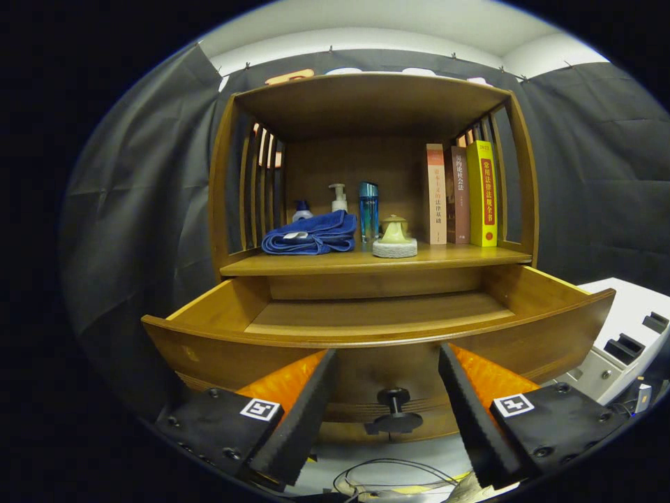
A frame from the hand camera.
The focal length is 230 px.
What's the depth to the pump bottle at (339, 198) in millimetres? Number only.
627
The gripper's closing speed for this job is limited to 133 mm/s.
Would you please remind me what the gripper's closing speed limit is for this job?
The gripper's closing speed limit for this job is 133 mm/s.
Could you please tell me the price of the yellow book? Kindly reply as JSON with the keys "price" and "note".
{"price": null, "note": "Sorry, the price can't be determined from the photo."}
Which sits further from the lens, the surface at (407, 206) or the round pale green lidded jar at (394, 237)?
surface at (407, 206)
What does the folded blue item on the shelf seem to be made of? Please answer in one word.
Fabric
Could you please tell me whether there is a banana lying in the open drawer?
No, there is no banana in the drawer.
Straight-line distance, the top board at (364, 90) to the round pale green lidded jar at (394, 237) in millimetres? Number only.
348
